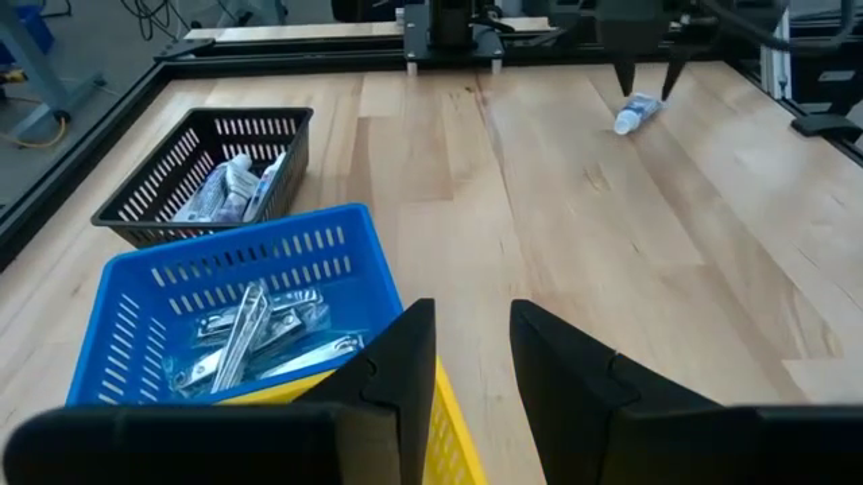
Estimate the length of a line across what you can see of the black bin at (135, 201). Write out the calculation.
Actual size ~ 14.2 cm
Opposite edges: (119, 187), (308, 149)
Size in the image = sqrt((308 - 119)**2 + (187 - 149)**2) = 193 px
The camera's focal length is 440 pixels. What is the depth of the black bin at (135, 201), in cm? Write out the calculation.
Depth = focal length * actual size / size in the image = 440 * 14.2 / 193 = 32.4 cm
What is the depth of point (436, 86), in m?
0.519
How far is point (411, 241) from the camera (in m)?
0.336
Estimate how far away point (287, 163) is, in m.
0.337
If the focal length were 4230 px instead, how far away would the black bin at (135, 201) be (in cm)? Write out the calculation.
Depth = focal length * actual size / size in the image = 4230 * 14.2 / 193 = 311.2 cm
